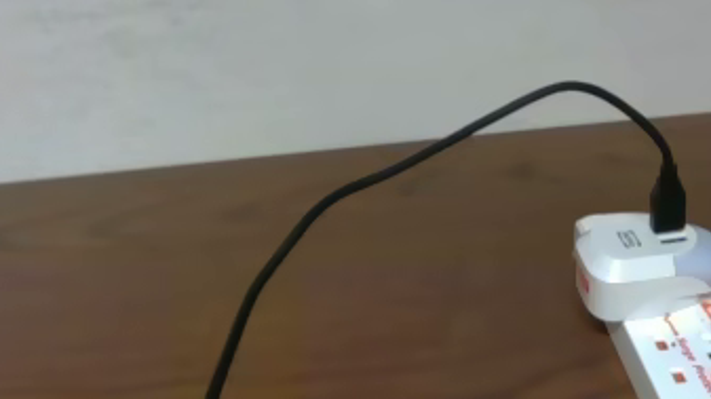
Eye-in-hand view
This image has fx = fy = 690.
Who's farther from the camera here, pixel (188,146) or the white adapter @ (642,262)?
pixel (188,146)

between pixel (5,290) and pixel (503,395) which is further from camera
pixel (5,290)

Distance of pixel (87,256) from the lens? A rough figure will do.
53 cm

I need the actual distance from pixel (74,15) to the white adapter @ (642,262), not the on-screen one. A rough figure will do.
50 cm

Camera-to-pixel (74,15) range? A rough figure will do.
60 cm

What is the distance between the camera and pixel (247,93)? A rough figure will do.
62 cm

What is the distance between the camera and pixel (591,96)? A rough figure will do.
60 cm

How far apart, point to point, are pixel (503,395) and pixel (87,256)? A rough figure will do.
34 cm

